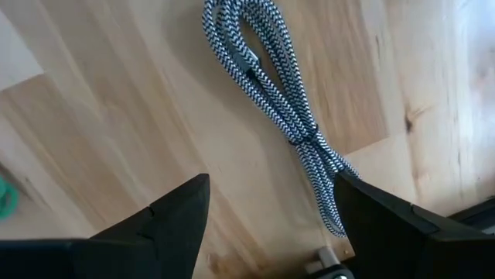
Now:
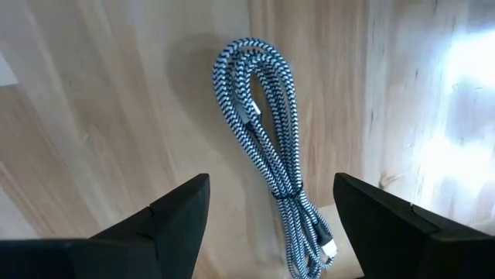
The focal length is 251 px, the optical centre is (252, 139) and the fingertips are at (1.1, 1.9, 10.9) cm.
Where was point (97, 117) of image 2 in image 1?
[111, 91]
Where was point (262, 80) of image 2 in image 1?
[252, 24]
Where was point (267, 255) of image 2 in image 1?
[300, 215]
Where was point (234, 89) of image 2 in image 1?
[228, 38]
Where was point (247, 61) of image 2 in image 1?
[231, 4]
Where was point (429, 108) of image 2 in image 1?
[443, 24]
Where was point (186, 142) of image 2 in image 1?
[196, 104]
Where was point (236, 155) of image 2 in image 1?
[246, 108]
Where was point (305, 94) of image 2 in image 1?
[300, 33]
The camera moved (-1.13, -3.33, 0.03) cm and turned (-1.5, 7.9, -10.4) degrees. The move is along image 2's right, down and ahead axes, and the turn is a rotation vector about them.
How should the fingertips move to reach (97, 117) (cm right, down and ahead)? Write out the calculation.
Same point in image 1: (111, 91)
Lens distortion: small
Without the rotation = (111, 91) rotated by (1.5, -7.9, 10.4) degrees = (74, 49)
Shift in y = 49 - 117 = -68 px
Pixels from centre = 49 - 139 = -90 px
Depth = (focal length × move down - pixels from centre × move ahead) / shift = (251 × (-3.33) - (-90) × 0.03) / (-68) = (-835.83 - (-2.7)) / (-68) = -833.13 / (-68) = 12.3 cm
Right of the camera ≈ -7.8 cm
Down from the camera ≈ -1.1 cm
Offset = (right, down, depth) - fingertips = (-7.8, -1.1, 12.3) - (1.1, 1.9, 10.9) = (-8.9, -3.0, 1.4) cm
Between the fingers? no
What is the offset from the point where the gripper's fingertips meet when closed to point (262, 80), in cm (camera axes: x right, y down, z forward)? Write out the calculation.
Same point in image 1: (252, 24)
Lens distortion: small
Without the rotation = (252, 24) rotated by (1.5, -7.9, 10.4) degrees = (239, 14)
Shift in y = 14 - 80 = -66 px
Pixels from centre = 14 - 139 = -125 px
Depth = (focal length × move down - pixels from centre × move ahead) / shift = (251 × (-3.33) - (-125) × 0.03) / (-66) = (-835.83 - (-3.75)) / (-66) = -832.08 / (-66) = 12.6 cm
Right of the camera = (x - centre x) × depth / focal length = (262 - 252) × 12.6 / 251 = 0.5 cm
Down from the camera = (y - centre y) × depth / focal length = (80 - 139) × 12.6 / 251 = -3.0 cm
Offset = (right, down, depth) - fingertips = (0.5, -3.0, 12.6) - (1.1, 1.9, 10.9) = (-0.6, -4.9, 1.7) cm
Between the fingers? no
